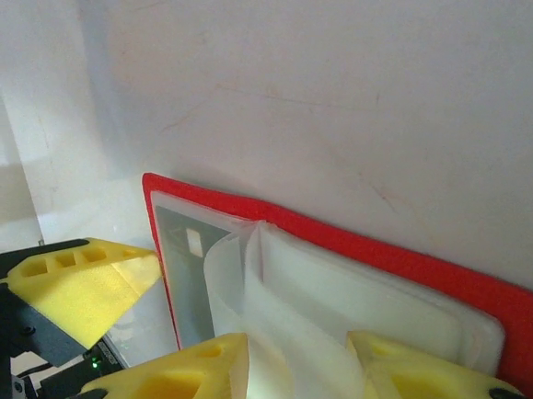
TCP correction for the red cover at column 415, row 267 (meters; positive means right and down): (+0.027, -0.025)
